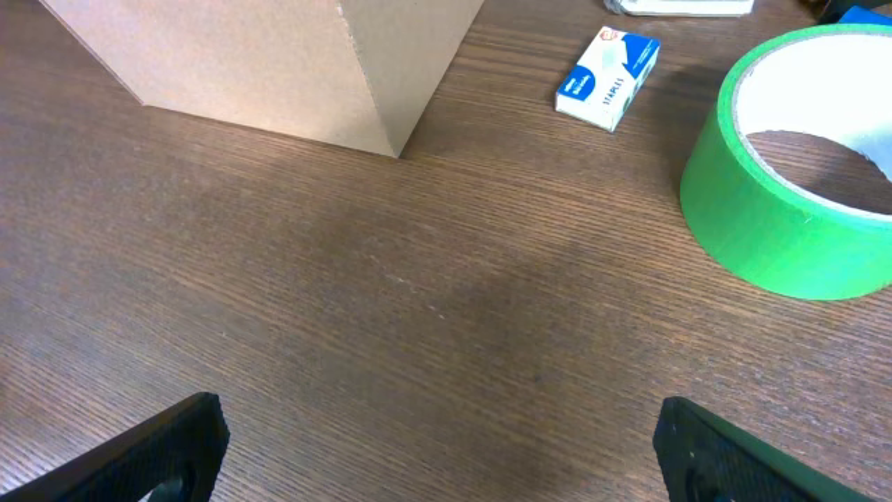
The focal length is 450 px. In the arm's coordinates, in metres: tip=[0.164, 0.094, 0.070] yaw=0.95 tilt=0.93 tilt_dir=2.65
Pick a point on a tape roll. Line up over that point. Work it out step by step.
Tape roll: at (803, 244)
Going straight down, the gripper lands at: (481, 447)
Gap right in the picture ≈ 0.113 m
Gap up in the picture ≈ 0.057 m
Picture right, in the arm's axes = (cos(yaw), sin(yaw)) = (cos(0.95), sin(0.95)) = (0.582, 0.813)
Picture up, in the arm's axes = (-sin(yaw), cos(yaw)) = (-0.813, 0.582)
Move = gap right · picture right + gap up · picture up = 0.113 · (0.582, 0.813) + 0.057 · (-0.813, 0.582) = (0.019, 0.125) m
New position = tip + move = (0.164, 0.094) + (0.019, 0.125) = (0.183, 0.219) m
Distance to move = √(0.019² + 0.125²) = 0.126 m
Lined up before moving (within 0.02 m)? 0.126 ≥ 0.02, so no
